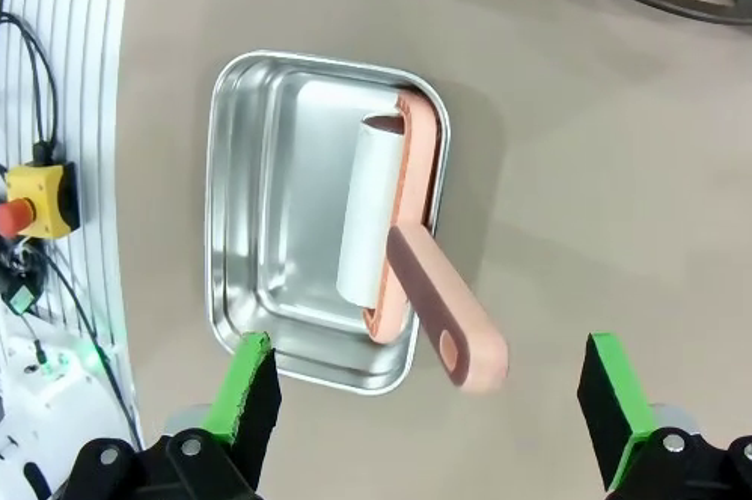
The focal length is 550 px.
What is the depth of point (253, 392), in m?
0.11
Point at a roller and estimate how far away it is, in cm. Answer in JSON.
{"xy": [392, 265], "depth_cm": 25.8}
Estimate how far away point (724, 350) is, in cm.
32.6
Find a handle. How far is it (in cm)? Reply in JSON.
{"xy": [469, 347], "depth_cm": 17.5}
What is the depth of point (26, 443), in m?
0.46
